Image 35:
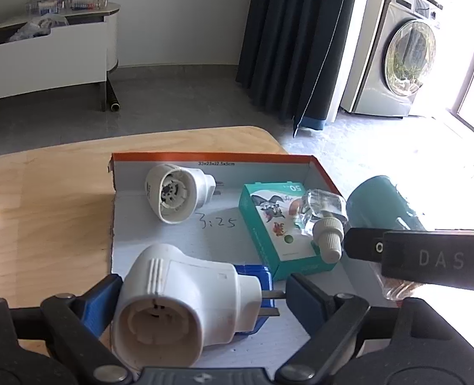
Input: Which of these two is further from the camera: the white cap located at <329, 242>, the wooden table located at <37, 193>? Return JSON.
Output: {"answer": "wooden table"}
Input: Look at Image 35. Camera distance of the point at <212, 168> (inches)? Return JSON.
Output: {"answer_in": 13.0}
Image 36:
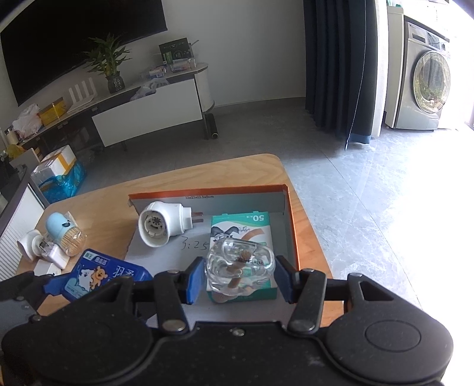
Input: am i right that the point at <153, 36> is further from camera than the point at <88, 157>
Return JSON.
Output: {"answer": false}
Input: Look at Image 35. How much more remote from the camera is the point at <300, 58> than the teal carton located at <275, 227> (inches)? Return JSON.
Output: {"answer_in": 35.8}
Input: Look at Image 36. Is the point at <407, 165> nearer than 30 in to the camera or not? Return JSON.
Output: {"answer": false}
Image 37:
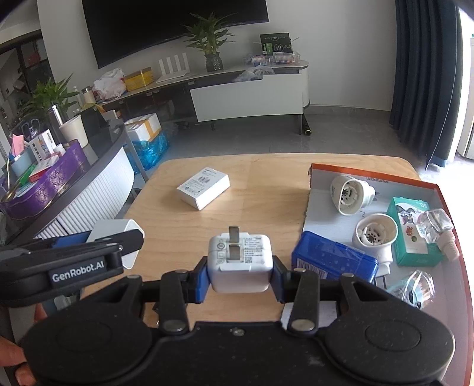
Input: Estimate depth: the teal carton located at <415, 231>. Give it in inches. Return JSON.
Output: {"answer_in": 8.5}
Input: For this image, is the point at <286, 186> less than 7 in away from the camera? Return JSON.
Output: {"answer": false}
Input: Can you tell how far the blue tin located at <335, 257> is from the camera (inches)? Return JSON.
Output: {"answer_in": 7.6}
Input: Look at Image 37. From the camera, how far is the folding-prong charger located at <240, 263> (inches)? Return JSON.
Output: {"answer_in": 4.5}
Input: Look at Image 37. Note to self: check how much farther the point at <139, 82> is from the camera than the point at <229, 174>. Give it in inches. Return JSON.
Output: {"answer_in": 33.6}
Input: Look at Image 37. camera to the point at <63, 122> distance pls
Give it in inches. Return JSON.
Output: {"answer_in": 21.6}
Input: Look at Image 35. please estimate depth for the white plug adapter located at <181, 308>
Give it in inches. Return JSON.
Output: {"answer_in": 4.4}
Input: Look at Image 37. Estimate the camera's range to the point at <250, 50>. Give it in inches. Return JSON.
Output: {"answer_in": 47.7}
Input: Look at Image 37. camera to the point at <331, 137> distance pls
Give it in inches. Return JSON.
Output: {"answer_in": 48.3}
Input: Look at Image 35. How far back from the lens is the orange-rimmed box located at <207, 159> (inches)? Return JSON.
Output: {"answer_in": 12.9}
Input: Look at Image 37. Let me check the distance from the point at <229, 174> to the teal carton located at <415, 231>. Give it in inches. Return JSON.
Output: {"answer_in": 13.2}
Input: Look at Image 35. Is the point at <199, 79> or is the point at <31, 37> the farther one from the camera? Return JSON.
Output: {"answer": "point at <199, 79>"}
